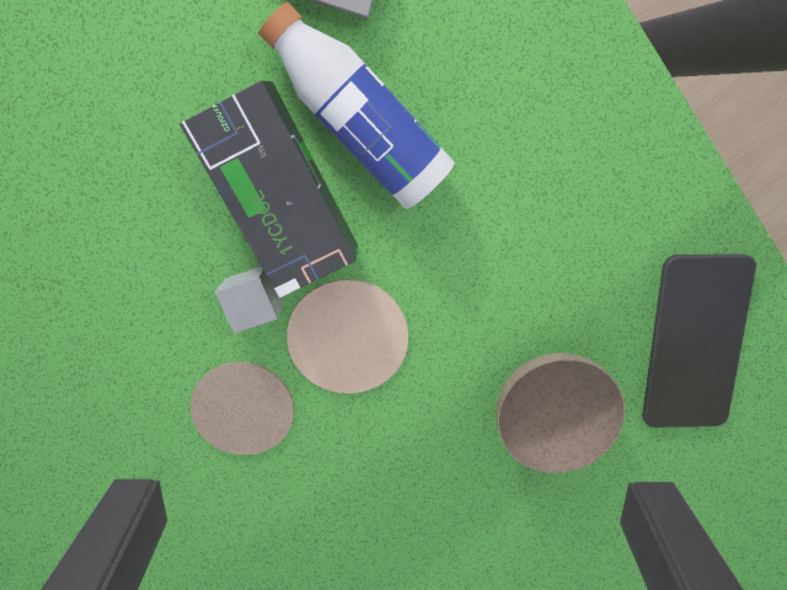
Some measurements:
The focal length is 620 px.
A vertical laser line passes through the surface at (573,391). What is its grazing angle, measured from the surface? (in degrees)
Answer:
90
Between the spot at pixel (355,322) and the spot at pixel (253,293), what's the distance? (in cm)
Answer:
9.2
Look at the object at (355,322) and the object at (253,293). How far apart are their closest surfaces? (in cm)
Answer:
1.0
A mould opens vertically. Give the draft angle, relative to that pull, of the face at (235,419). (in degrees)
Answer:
90
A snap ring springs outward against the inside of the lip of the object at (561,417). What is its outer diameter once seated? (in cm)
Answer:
10.3
